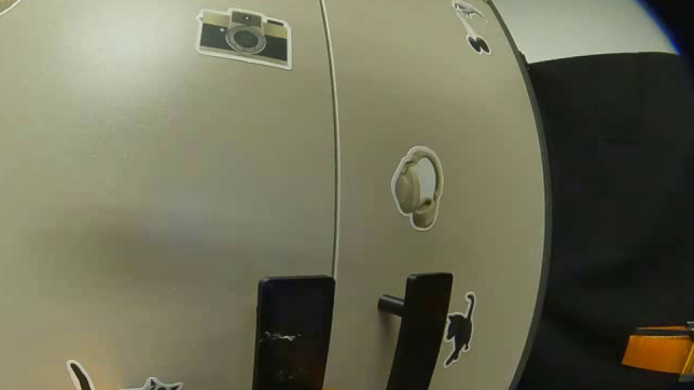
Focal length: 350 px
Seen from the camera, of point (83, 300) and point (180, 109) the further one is point (180, 109).
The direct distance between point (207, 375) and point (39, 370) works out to 0.07 metres.
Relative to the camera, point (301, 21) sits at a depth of 0.17 metres.
